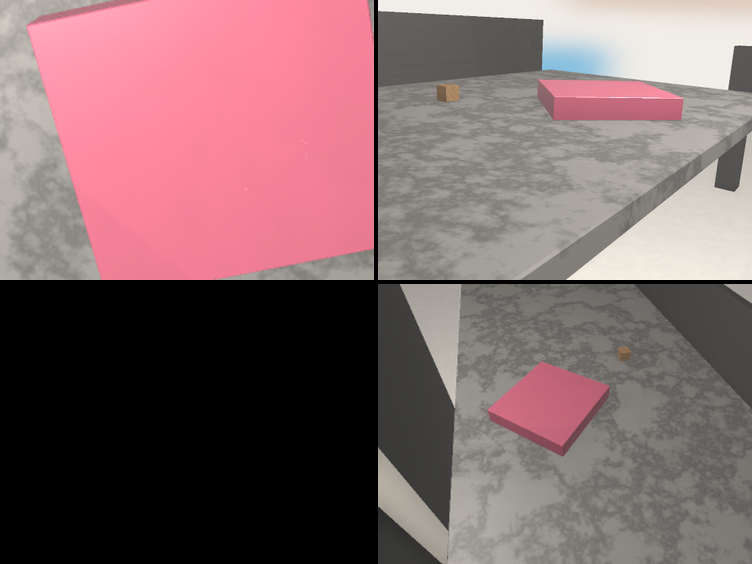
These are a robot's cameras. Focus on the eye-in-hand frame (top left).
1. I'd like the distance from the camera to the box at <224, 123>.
Roughly 44.1 cm from the viewpoint.
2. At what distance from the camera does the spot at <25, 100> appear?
Roughly 48.0 cm from the viewpoint.
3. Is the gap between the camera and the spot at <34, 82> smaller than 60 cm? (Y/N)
Y.
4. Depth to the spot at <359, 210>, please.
Looks like 46.0 cm.
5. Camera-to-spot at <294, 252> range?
I'd say 47.3 cm.
